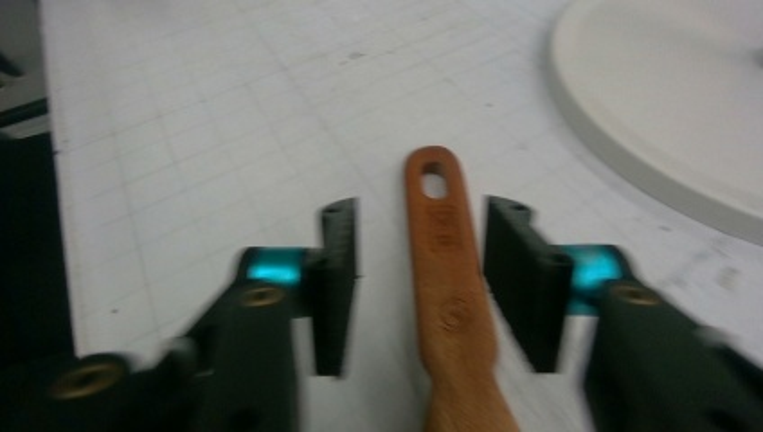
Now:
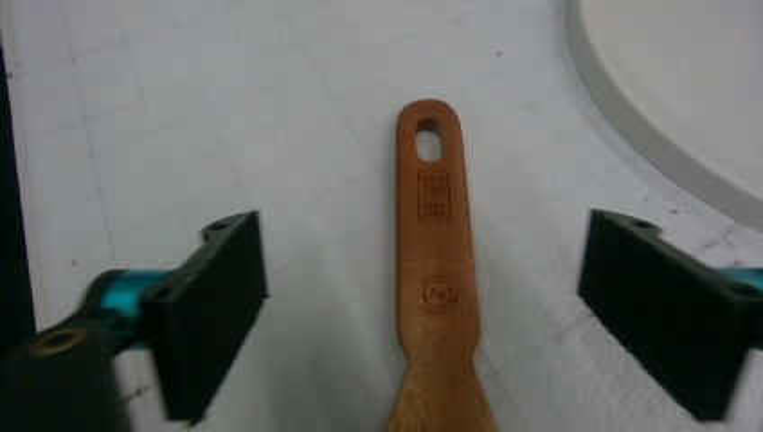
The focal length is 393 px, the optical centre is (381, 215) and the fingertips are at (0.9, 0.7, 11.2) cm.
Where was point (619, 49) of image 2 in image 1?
[593, 92]
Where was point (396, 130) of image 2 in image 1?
[404, 174]
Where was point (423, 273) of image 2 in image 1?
[440, 297]
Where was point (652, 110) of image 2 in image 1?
[629, 141]
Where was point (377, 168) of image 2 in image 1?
[389, 208]
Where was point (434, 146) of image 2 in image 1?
[439, 185]
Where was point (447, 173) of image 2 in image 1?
[453, 208]
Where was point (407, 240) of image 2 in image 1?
[422, 268]
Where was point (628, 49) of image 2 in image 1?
[601, 92]
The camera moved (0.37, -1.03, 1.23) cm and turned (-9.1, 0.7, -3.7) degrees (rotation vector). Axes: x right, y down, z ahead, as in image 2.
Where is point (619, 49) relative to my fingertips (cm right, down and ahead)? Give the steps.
Match in image 1: (593, 92)
Lens distortion: small, but there's too little parallax to triangulate reliably
Depth by eye ≈ 15.6 cm
Right of the camera ≈ 9.6 cm
Down from the camera ≈ -6.7 cm
From the fingertips = (right, down, depth) − fingertips = (9.6, -6.7, 15.6) − (0.9, 0.7, 11.2) = (8.7, -7.4, 4.4) cm
Is that point where the fingertips would close? no
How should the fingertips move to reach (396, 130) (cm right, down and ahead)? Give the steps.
Match in image 1: (404, 174)
Lens distortion: small
Corrected for the turn = (404, 174) rotated by (9.1, -0.7, 3.7) degrees = (405, 111)
Shift in y = 111 − 130 = -19 px
Pixels from centre = 111 − 215 = -104 px
Depth = (focal length × move down − pixels from centre × move ahead) ÷ shift = (393 × (-1.03) − (-104) × 1.23) ÷ (-19) = (-404.79 − (-127.92)) ÷ (-19) = -276.87 ÷ (-19) = 14.6 cm
Right of the camera = (x − centre x) × depth ÷ focal length = (396 − 381) × 14.6 ÷ 393 = 0.6 cm
Down from the camera = (y − centre y) × depth ÷ focal length = (130 − 215) × 14.6 ÷ 393 = -3.2 cm
From the fingertips = (right, down, depth) − fingertips = (0.6, -3.2, 14.6) − (0.9, 0.7, 11.2) = (-0.3, -3.9, 3.4) cm
Is that point where the fingertips would close? no
